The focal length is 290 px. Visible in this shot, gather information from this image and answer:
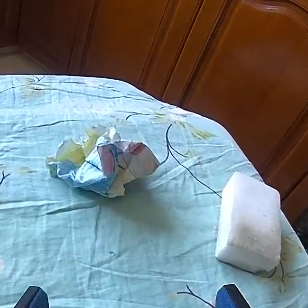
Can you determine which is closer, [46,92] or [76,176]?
[76,176]

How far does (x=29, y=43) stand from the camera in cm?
125.2

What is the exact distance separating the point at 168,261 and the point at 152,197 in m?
0.06

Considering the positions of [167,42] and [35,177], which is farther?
[167,42]

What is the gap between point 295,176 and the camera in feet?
2.23

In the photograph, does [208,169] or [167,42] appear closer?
[208,169]

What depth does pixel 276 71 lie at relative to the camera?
0.64 metres

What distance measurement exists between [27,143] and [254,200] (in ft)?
0.66

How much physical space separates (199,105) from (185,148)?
52.6 centimetres

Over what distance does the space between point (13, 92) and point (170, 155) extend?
246mm

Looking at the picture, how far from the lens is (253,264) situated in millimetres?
208

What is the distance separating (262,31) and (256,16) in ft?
0.14

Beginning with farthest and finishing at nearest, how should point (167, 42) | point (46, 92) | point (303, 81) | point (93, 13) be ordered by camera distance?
point (93, 13)
point (167, 42)
point (303, 81)
point (46, 92)

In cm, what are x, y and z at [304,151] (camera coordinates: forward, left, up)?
(64.8, -36.5, 2.1)

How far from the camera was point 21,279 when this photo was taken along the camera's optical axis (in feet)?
0.50

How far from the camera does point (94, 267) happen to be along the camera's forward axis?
17.7cm

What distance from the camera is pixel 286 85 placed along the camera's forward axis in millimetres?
632

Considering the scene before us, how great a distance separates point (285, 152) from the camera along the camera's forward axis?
2.244ft

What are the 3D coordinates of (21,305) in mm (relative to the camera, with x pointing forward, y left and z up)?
(85, 47, -52)

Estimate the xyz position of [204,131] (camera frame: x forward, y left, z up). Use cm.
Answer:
(33.8, -5.8, 2.6)

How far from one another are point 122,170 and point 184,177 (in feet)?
0.25

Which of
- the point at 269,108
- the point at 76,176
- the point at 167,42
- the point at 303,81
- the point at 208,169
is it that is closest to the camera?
the point at 76,176

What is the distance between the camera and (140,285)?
0.584ft
